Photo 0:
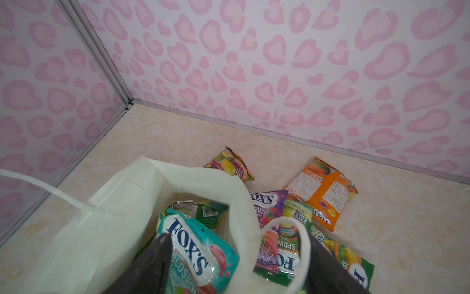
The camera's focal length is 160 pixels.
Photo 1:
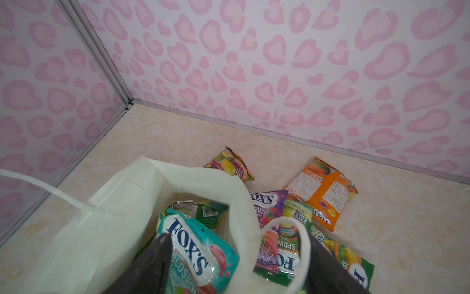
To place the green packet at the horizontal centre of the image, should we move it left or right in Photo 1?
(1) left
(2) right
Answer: (1)
